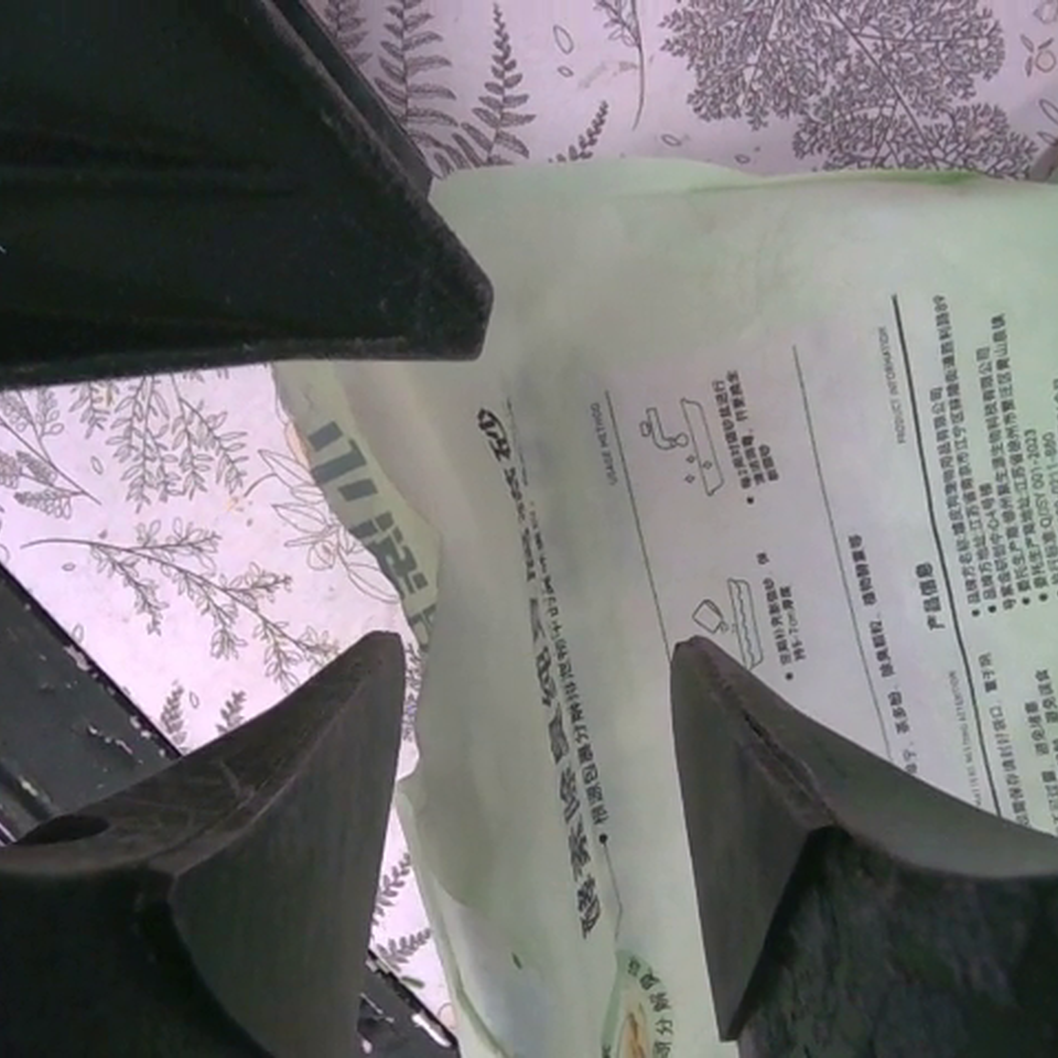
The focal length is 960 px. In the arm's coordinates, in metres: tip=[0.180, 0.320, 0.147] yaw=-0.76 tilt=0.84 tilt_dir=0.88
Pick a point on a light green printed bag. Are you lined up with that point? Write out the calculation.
Light green printed bag: at (878, 424)
Where the gripper would land, going straight down: (565, 604)
Gap right in the image ≈ 0.077 m
Gap up in the image ≈ 0.043 m
Image right, in the arm's axes = (cos(yaw), sin(yaw)) = (cos(-0.76), sin(-0.76)) = (0.725, -0.689)
Image up, in the arm's axes = (-sin(yaw), cos(yaw)) = (0.689, 0.725)
Move = gap right · image right + gap up · image up = 0.077 · (0.725, -0.689) + 0.043 · (0.689, 0.725) = (0.085, -0.022) m
Goal = tip + move = (0.180, 0.320) + (0.085, -0.022) = (0.265, 0.298) m
Length of the move = √(0.085² + (-0.022)²) = 0.088 m
Lined up (within 0.02 m)? 0.088 ≥ 0.02, so no
